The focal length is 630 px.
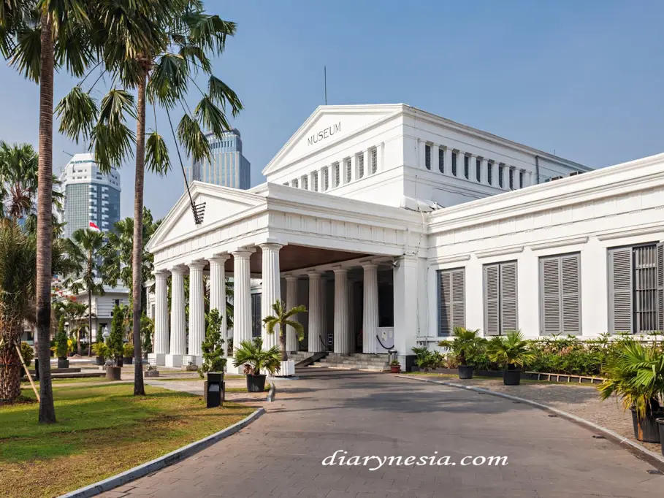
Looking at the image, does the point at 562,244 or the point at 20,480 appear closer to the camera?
the point at 20,480

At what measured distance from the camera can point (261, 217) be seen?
91.4 feet

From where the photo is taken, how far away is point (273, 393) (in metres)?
20.5

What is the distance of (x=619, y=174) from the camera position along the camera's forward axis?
24.8 metres

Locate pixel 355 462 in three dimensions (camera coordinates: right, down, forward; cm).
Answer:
(38, 345, 1012)

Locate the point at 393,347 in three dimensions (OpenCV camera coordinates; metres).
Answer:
(3.21, 5.14, 32.85)

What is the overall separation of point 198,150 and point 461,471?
1482 cm

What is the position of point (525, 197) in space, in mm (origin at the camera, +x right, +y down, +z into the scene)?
(8668, -2308, 28270)

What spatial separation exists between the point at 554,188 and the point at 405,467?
66.5 feet

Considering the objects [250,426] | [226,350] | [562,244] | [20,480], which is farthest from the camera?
[226,350]

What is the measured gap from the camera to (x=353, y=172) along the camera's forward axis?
39.5 m

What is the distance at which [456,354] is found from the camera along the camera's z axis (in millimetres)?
27780

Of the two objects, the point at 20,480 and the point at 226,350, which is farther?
the point at 226,350

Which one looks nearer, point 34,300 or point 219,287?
point 34,300

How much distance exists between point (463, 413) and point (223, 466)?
8.05 m

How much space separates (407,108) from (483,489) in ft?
98.0

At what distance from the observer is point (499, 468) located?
9.68 meters

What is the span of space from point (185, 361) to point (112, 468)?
2809 cm

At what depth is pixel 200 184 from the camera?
32.2m

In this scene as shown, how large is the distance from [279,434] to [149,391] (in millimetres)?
10132

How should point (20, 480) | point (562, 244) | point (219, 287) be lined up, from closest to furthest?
point (20, 480)
point (562, 244)
point (219, 287)

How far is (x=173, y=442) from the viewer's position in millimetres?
11474

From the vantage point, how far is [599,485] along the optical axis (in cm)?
861
